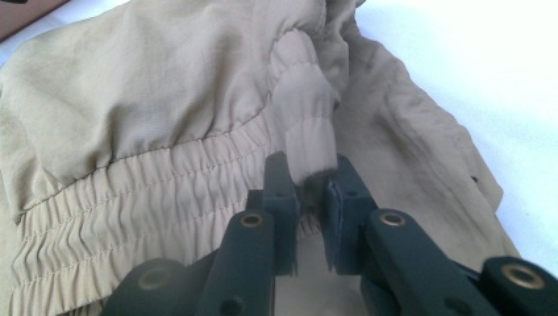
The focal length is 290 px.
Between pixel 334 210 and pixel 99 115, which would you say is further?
pixel 99 115

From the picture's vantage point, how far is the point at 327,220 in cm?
8.9

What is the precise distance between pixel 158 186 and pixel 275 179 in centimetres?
9.8

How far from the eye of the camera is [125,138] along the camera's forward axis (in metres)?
0.17

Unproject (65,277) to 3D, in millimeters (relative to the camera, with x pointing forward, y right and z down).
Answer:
(140, -105, 59)

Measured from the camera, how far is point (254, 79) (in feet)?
0.56

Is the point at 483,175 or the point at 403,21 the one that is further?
the point at 403,21

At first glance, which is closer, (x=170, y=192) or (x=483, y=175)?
(x=483, y=175)

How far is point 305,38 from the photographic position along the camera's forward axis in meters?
0.11

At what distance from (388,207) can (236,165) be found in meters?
0.08

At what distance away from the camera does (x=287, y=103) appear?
9.6 centimetres

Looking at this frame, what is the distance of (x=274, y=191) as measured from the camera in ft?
0.27

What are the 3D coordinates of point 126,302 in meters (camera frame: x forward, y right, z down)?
(0.051, -0.027, 0.026)

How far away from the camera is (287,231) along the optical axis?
78mm

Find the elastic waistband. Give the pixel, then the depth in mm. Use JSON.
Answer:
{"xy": [198, 177], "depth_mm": 161}

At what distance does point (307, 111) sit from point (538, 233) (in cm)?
12.5

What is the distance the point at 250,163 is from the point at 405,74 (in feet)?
0.34

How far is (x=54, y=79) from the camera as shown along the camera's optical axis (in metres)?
0.19
